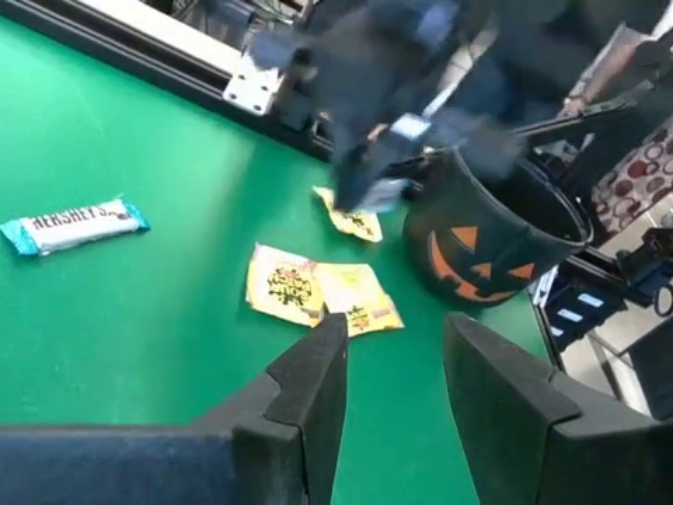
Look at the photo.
**Question:** Tell me the gap between the fingertips and the white-blue packet at (73, 227).
**Answer:** 311 mm

